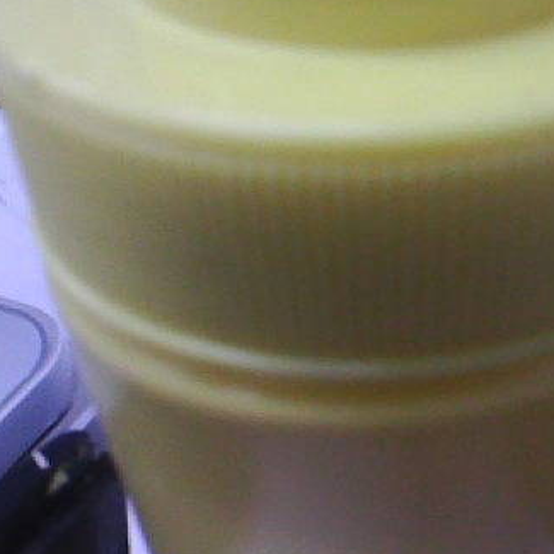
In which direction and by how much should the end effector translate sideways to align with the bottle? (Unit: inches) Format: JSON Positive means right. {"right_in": -0.1}
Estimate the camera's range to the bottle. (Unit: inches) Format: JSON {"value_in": 2.7}
